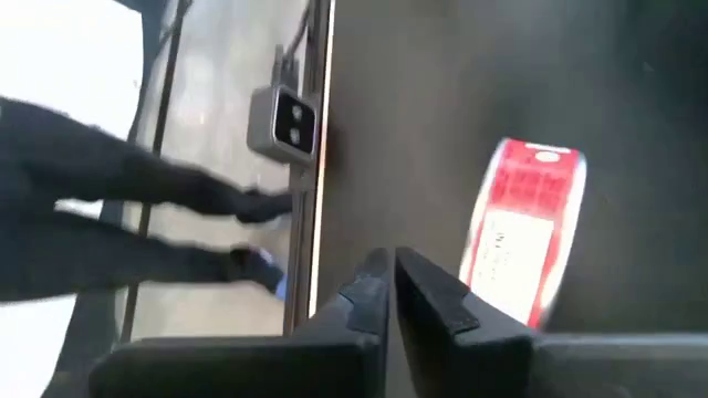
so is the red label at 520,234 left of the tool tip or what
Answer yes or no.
no
